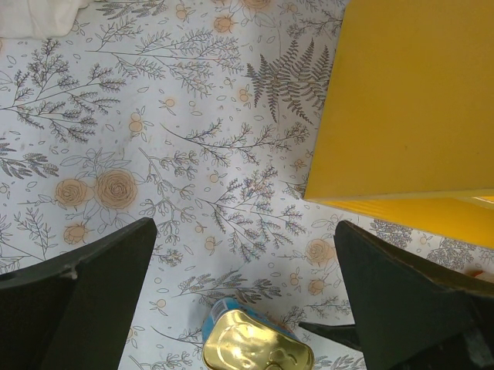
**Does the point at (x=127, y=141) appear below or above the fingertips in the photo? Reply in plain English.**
In the photo, the point at (x=127, y=141) is above the fingertips.

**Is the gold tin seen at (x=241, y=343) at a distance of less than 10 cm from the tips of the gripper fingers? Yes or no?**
no

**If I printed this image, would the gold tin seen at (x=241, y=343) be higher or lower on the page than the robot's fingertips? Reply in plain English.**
The gold tin seen at (x=241, y=343) is lower in the image.

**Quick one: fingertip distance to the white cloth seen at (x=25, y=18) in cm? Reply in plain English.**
Straight-line range from the fingertips to the white cloth seen at (x=25, y=18): 28.0 cm.

